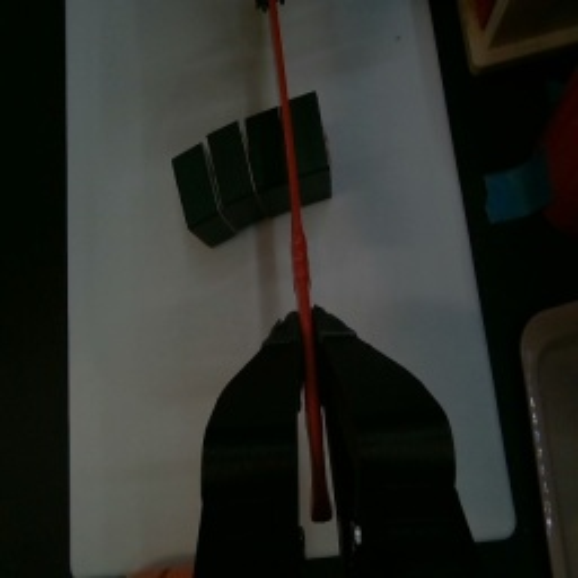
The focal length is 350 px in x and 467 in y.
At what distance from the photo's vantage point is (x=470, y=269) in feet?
0.690

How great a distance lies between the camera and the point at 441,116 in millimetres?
226

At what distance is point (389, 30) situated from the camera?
24.1 cm

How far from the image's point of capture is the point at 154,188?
0.837 feet

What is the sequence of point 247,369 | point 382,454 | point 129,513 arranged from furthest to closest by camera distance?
point 129,513, point 247,369, point 382,454

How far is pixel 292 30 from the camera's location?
25.4cm

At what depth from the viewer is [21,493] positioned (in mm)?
242

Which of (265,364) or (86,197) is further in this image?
(86,197)

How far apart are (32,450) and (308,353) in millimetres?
239

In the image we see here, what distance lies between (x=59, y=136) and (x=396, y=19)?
262 mm

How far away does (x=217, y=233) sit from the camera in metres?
0.224

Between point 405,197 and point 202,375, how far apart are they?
0.156 meters

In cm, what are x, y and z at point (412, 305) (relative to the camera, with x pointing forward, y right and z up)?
(21.3, 7.3, -0.7)

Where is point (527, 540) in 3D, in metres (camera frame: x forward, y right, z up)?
(0.186, 0.126, -0.100)

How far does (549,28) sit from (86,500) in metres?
0.363

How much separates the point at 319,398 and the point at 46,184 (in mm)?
273

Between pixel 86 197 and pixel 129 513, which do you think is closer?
pixel 129 513

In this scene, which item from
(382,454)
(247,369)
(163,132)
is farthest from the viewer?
(163,132)

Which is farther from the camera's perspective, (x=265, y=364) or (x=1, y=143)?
(x=1, y=143)

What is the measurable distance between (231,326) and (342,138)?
0.389ft

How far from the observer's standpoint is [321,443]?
4.02 inches

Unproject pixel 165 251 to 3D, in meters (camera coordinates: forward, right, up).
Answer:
(0.247, -0.088, 0.020)

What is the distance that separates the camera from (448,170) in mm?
221
